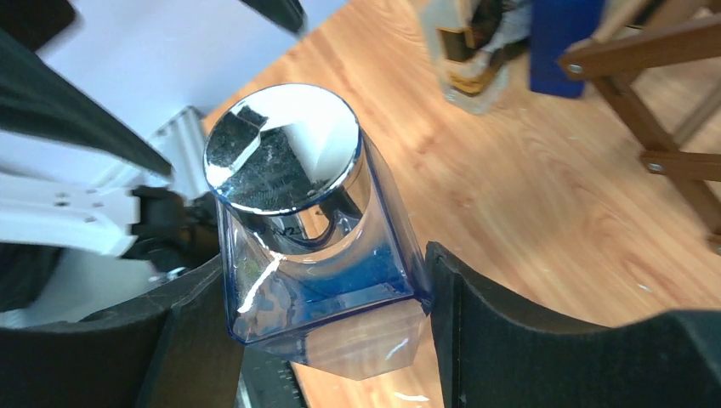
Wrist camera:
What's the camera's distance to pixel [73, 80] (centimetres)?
56.8 cm or so.

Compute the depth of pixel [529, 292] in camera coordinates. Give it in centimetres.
I'd say 36.3 cm.

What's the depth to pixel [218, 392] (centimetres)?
It's 9.9 cm away.

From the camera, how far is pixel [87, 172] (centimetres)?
The camera is 69.3 cm from pixel [87, 172].

